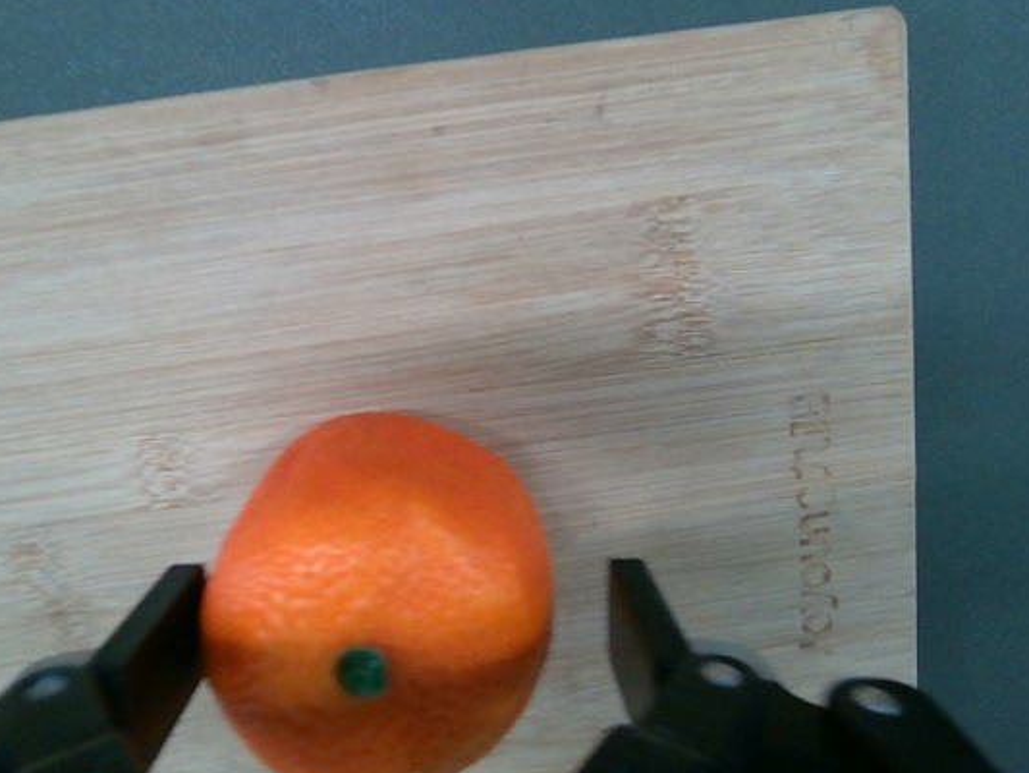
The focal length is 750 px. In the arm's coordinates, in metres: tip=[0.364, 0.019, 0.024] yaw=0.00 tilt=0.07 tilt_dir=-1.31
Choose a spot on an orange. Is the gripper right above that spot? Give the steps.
Orange: pixel (379, 603)
Spot straight below the gripper: (412, 616)
Offset right in the image ≈ -0.003 m
Offset up in the image ≈ 0.024 m
Image right, in the arm's axes = (cos(yaw), sin(yaw)) = (cos(0.00), sin(0.00)) = (1.000, 0.000)
Image up, in the arm's axes = (-sin(yaw), cos(yaw)) = (0.000, 1.000)
Move = offset right * image right + offset up * image up = -0.003 * (1.000, 0.000) + 0.024 * (0.000, 1.000) = (-0.003, 0.024) m
Goal = tip + move = (0.364, 0.019) + (-0.003, 0.024) = (0.361, 0.043) m
Length of the move = sqrt((-0.003)^2 + 0.024^2) = 0.024 m
Lined up (within 0.02 m)? 0.024 >= 0.02, so no
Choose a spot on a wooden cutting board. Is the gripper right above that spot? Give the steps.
Wooden cutting board: pixel (618, 257)
Spot straight below the gripper: (412, 616)
Offset right in the image ≈ 0.048 m
Offset up in the image ≈ 0.076 m
Image right, in the arm's axes = (cos(yaw), sin(yaw)) = (cos(0.00), sin(0.00)) = (1.000, 0.000)
Image up, in the arm's axes = (-sin(yaw), cos(yaw)) = (0.000, 1.000)
Move = offset right * image right + offset up * image up = 0.048 * (1.000, 0.000) + 0.076 * (0.000, 1.000) = (0.048, 0.076) m
Goal = tip + move = (0.364, 0.019) + (0.048, 0.076) = (0.412, 0.095) m
Length of the move = sqrt(0.048^2 + 0.076^2) = 0.090 m
Lined up (within 0.02 m)? 0.090 >= 0.02, so no
